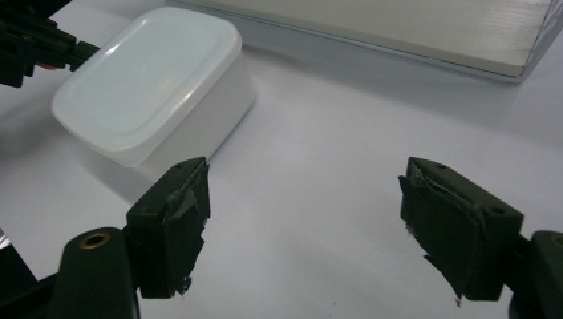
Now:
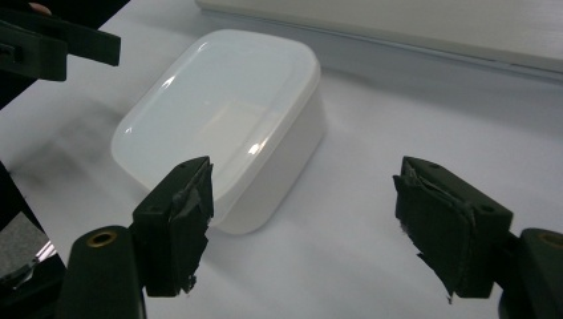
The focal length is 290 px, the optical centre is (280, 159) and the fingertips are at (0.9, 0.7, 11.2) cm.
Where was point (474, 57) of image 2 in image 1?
[407, 52]
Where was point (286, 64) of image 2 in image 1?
[211, 38]
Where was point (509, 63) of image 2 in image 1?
[440, 59]
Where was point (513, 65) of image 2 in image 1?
[442, 62]
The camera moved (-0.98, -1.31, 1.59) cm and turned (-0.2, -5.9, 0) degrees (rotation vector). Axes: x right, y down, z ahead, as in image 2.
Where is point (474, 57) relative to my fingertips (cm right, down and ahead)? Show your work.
Same point in image 1: (407, 52)
Lens distortion: small, but the point shifts too little to triangulate reliably
Depth by eye ≈ 20.4 cm
Right of the camera ≈ 13.8 cm
Down from the camera ≈ -7.2 cm
Offset = (right, down, depth) - fingertips = (13.8, -7.2, 20.4) - (0.9, 0.7, 11.2) = (12.9, -7.9, 9.2) cm
Is that point where the fingertips would close? no
